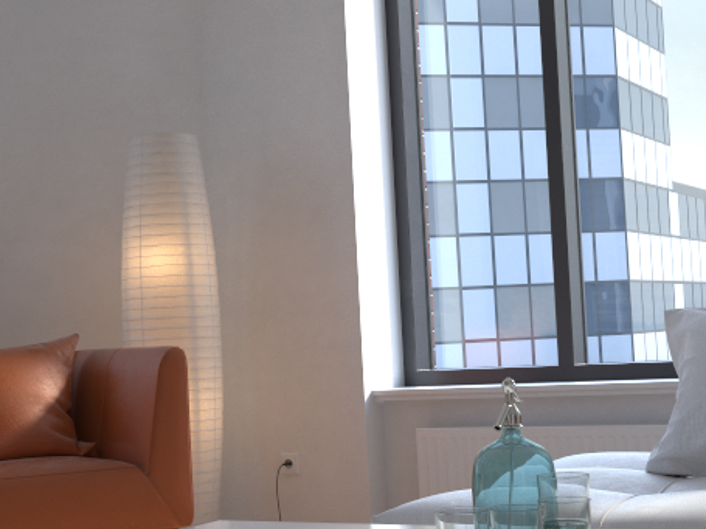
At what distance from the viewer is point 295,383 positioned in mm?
5132

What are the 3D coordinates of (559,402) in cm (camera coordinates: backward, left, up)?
(-481, -72, -48)

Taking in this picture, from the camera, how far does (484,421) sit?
16.2 feet

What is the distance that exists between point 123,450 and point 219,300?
125 cm

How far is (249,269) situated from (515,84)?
1.23 m

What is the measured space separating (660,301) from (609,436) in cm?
62

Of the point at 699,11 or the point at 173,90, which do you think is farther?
the point at 173,90

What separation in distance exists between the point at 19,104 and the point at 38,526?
1933mm

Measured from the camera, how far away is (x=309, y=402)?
5.10m

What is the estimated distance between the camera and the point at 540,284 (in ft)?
17.0

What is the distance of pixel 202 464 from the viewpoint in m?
4.76

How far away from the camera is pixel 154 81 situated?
5312 mm

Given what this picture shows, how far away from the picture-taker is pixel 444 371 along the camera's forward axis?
5.22 metres

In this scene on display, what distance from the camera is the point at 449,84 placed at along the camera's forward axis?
5383mm

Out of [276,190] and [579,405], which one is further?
[276,190]

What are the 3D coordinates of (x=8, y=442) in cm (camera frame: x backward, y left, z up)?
(-404, 102, -53)

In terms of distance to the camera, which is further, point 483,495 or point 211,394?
point 211,394

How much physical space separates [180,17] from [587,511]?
3.74m

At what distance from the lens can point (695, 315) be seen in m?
3.49

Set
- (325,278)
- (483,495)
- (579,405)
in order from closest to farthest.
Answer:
(483,495)
(579,405)
(325,278)

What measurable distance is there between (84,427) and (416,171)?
1732 millimetres

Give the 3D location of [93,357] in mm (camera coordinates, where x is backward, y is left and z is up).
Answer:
(-4522, 859, -309)

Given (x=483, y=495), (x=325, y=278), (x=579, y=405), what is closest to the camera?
(x=483, y=495)
